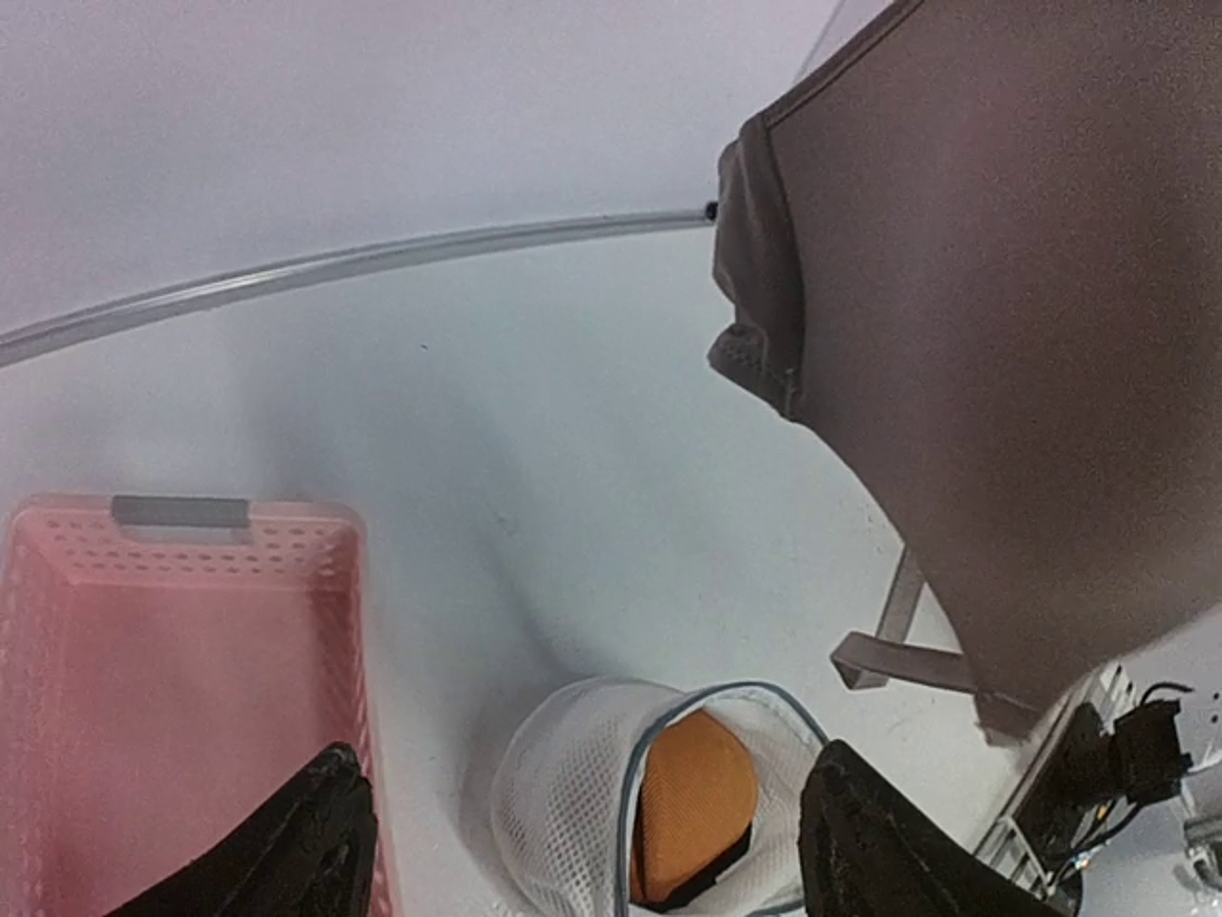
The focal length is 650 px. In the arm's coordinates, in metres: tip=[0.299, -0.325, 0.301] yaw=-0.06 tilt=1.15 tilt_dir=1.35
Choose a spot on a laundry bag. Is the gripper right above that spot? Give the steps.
Laundry bag: pixel (573, 805)
Where the gripper would land: (411, 850)
Gap right in the image ~ 0.058 m
Gap up in the image ~ 0.022 m
Image right, in the arm's axes = (cos(yaw), sin(yaw)) = (cos(-0.06), sin(-0.06)) = (0.998, -0.060)
Image up, in the arm's axes = (-sin(yaw), cos(yaw)) = (0.060, 0.998)
Move = gap right * image right + gap up * image up = 0.058 * (0.998, -0.060) + 0.022 * (0.060, 0.998) = (0.059, 0.018) m
New position = tip + move = (0.299, -0.325) + (0.059, 0.018) = (0.358, -0.307) m
Distance to move = sqrt(0.059**2 + 0.018**2) = 0.062 m
Lined up (within 0.02 m)? 0.062 >= 0.02, so no
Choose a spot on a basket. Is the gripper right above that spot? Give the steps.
Basket: pixel (172, 688)
Where the gripper would land: (411, 850)
Gap right in the image ~ -0.153 m
Gap up in the image ~ 0.067 m
Image right, in the arm's axes = (cos(yaw), sin(yaw)) = (cos(-0.06), sin(-0.06)) = (0.998, -0.060)
Image up, in the arm's axes = (-sin(yaw), cos(yaw)) = (0.060, 0.998)
Move = gap right * image right + gap up * image up = -0.153 * (0.998, -0.060) + 0.067 * (0.060, 0.998) = (-0.149, 0.076) m
New position = tip + move = (0.299, -0.325) + (-0.149, 0.076) = (0.150, -0.249) m
Distance to move = sqrt((-0.149)**2 + 0.076**2) = 0.167 m
Lined up (within 0.02 m)? 0.167 >= 0.02, so no
